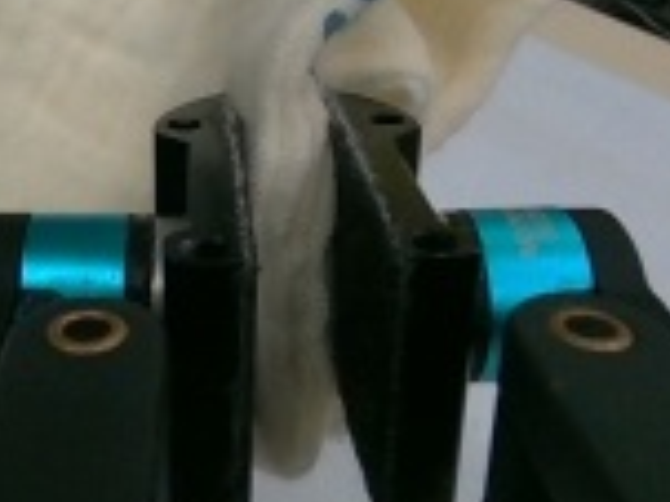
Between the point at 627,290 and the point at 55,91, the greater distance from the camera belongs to the point at 55,91.
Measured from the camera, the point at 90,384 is 6.1 cm away.
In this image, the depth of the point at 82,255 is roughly 7.9 cm.
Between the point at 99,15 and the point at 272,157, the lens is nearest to the point at 272,157.
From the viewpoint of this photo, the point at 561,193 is 36.7 cm away.
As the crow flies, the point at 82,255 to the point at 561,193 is 30.6 cm.
